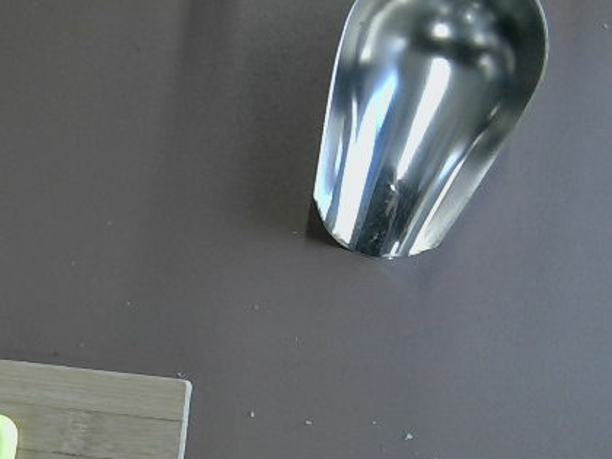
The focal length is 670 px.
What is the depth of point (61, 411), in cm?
33.3
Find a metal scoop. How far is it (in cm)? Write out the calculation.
Location: (429, 111)
Edges: (329, 84), (511, 132)
Size in the image = √((511 - 329)² + (132 - 84)²) = 188 px
Actual size ≈ 9.1 cm
Depth = focal length × actual size / size in the image = 670 × 9.1 / 188 = 32.4 cm
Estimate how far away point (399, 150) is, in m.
0.336
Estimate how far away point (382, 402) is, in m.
0.348
